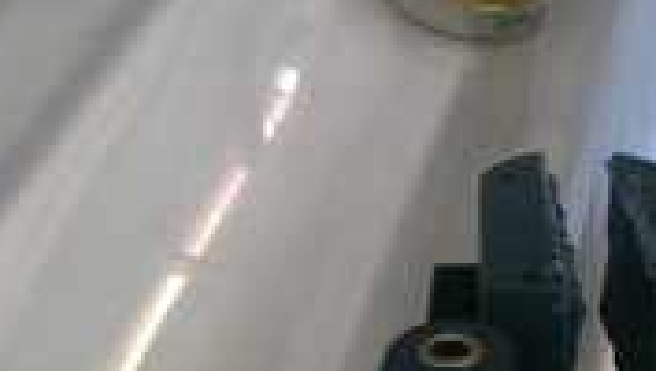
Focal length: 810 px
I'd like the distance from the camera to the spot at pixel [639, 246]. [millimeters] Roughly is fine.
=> ~81 mm
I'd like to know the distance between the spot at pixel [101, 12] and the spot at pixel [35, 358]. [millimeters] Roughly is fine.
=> ~112 mm
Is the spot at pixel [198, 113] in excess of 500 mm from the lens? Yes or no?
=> No
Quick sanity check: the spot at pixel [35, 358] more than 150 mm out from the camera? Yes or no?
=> Yes
